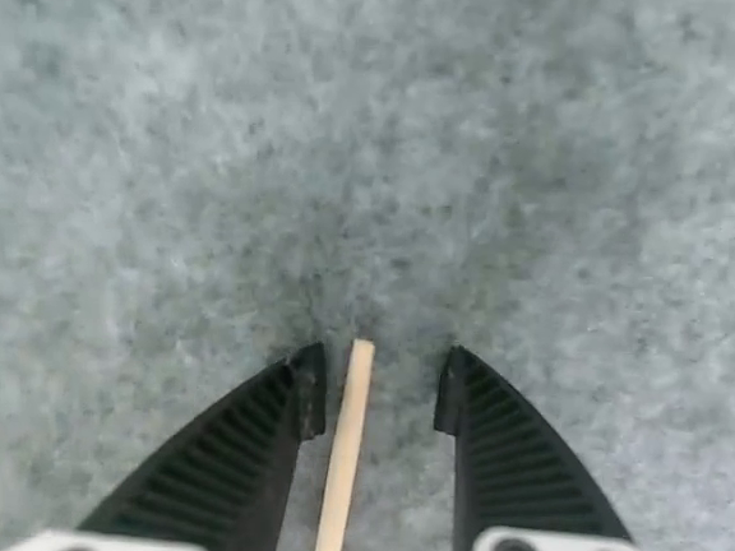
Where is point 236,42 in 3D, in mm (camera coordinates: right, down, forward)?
(-24, -43, 106)

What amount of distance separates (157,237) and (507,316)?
7.4 centimetres

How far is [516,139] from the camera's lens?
117 millimetres

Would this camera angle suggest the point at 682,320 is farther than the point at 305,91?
Yes

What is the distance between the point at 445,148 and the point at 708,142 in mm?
58

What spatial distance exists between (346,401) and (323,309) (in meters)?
0.020

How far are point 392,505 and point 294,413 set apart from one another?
3.8 centimetres

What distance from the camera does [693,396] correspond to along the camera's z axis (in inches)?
5.35

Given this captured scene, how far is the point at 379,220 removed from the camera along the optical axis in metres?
0.117

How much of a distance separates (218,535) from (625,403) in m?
0.097

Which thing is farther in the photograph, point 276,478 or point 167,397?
point 167,397

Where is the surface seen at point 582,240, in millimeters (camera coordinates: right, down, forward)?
(46, -8, 124)

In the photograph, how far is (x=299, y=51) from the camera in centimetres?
10.8

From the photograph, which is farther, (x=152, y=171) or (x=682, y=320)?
(x=682, y=320)

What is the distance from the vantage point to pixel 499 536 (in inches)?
2.97

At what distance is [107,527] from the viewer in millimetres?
77

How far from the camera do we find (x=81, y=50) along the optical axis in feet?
0.337

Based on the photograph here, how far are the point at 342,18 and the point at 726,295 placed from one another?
0.104m

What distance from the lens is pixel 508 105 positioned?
0.116 m

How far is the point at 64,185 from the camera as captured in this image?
107mm

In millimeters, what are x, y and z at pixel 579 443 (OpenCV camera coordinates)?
(49, 39, 134)
